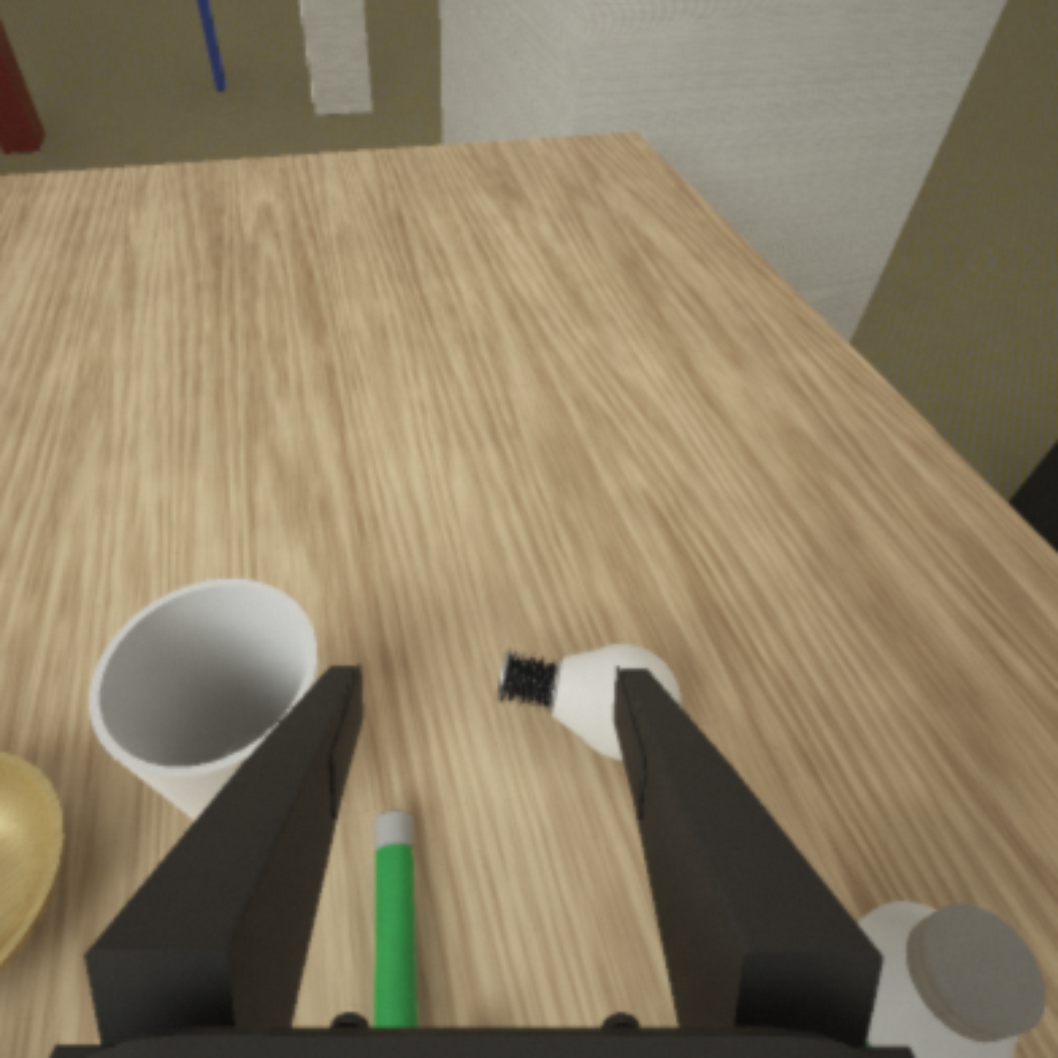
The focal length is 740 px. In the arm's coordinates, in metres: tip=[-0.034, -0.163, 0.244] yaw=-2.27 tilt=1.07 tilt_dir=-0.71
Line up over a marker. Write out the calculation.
Marker: pixel (393, 924)
Where the gripper would land if it went straight down: (477, 876)
Error right in the picture: about -0.031 m
Error up in the picture: about -0.021 m
Picture right, in the arm's axes = (cos(yaw), sin(yaw)) = (cos(-2.27), sin(-2.27)) = (-0.644, -0.765)
Picture up, in the arm's axes = (-sin(yaw), cos(yaw)) = (0.765, -0.644)
Move = error right * picture right + error up * picture up = -0.031 * (-0.644, -0.765) + (-0.021) * (0.765, -0.644) = (0.004, 0.037) m
Target = tip + move = (-0.034, -0.163) + (0.004, 0.037) = (-0.030, -0.126) m
Length of the move = sqrt(0.004^2 + 0.037^2) = 0.037 m
Lined up already (within 0.02 m)? 0.037 >= 0.02, so no
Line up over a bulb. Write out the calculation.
Bulb: pixel (580, 688)
Where the gripper would land if it went straight down: (477, 876)
Error right in the picture: about 0.042 m
Error up in the picture: about 0.063 m
Picture right, in the arm's axes = (cos(yaw), sin(yaw)) = (cos(-2.27), sin(-2.27)) = (-0.644, -0.765)
Picture up, in the arm's axes = (-sin(yaw), cos(yaw)) = (0.765, -0.644)
Move = error right * picture right + error up * picture up = 0.042 * (-0.644, -0.765) + 0.063 * (0.765, -0.644) = (0.021, -0.073) m
Target = tip + move = (-0.034, -0.163) + (0.021, -0.073) = (-0.013, -0.236) m
Length of the move = sqrt(0.021^2 + (-0.073)^2) = 0.076 m
Lined up already (within 0.02 m)? 0.076 >= 0.02, so no
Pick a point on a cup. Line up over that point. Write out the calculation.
Cup: pixel (201, 685)
Where the gripper would land if it went straight down: (477, 876)
Error right in the picture: about -0.115 m
Error up in the picture: about 0.055 m
Picture right, in the arm's axes = (cos(yaw), sin(yaw)) = (cos(-2.27), sin(-2.27)) = (-0.644, -0.765)
Picture up, in the arm's axes = (-sin(yaw), cos(yaw)) = (0.765, -0.644)
Move = error right * picture right + error up * picture up = -0.115 * (-0.644, -0.765) + 0.055 * (0.765, -0.644) = (0.116, 0.053) m
Target = tip + move = (-0.034, -0.163) + (0.116, 0.053) = (0.082, -0.110) m
Length of the move = sqrt(0.116^2 + 0.053^2) = 0.128 m
Lined up already (within 0.02 m)? 0.128 >= 0.02, so no
